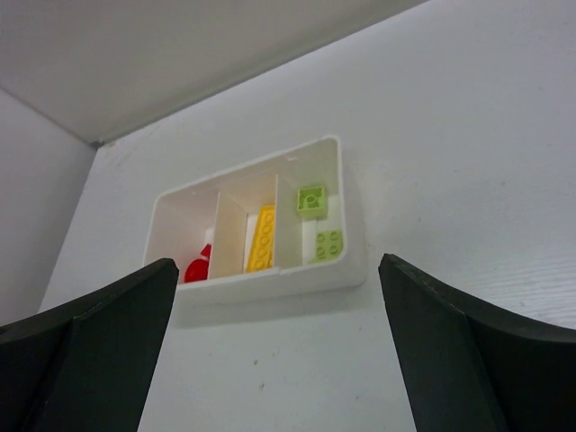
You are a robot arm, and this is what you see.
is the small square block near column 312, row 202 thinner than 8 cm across yep
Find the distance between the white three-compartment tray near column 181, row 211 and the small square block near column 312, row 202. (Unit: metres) approx. 0.191 m
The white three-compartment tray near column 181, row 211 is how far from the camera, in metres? approx. 0.493 m
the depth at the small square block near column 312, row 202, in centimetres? approx. 42.4 cm
